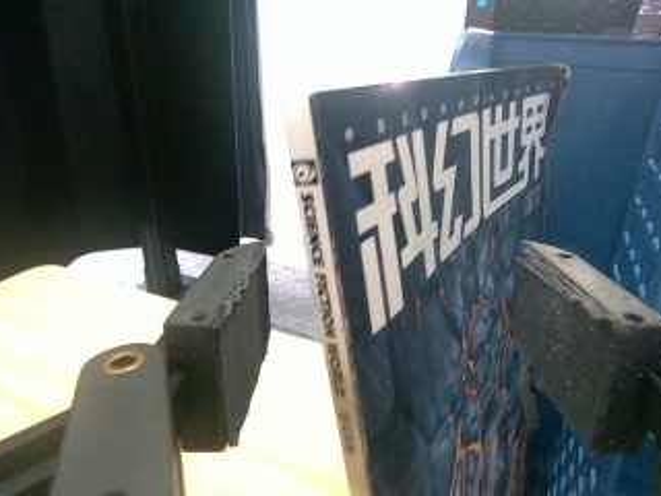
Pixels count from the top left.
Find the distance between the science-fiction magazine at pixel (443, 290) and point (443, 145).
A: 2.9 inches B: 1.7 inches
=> B: 1.7 inches
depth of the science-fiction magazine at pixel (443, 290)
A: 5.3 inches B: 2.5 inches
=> A: 5.3 inches
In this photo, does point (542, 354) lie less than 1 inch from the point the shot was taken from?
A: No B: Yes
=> A: No
